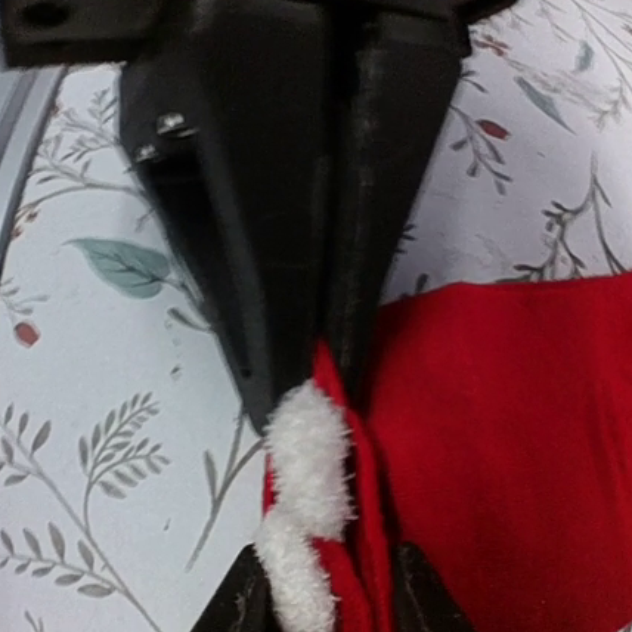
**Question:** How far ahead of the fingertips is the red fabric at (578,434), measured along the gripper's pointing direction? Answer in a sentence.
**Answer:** Along the tool axis, the red fabric at (578,434) sits beyond the tool tip by 1.4 cm.

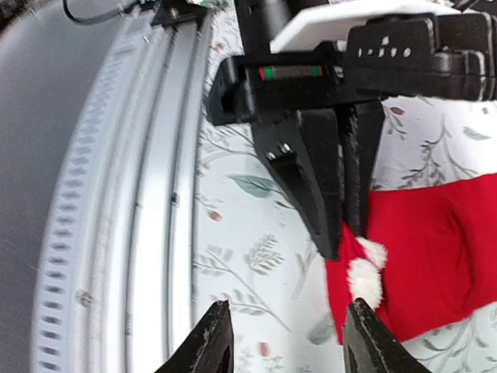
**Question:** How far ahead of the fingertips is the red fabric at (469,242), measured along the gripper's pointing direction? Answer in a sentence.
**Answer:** Along the tool axis, the red fabric at (469,242) sits beyond the tool tip by 5.5 cm.

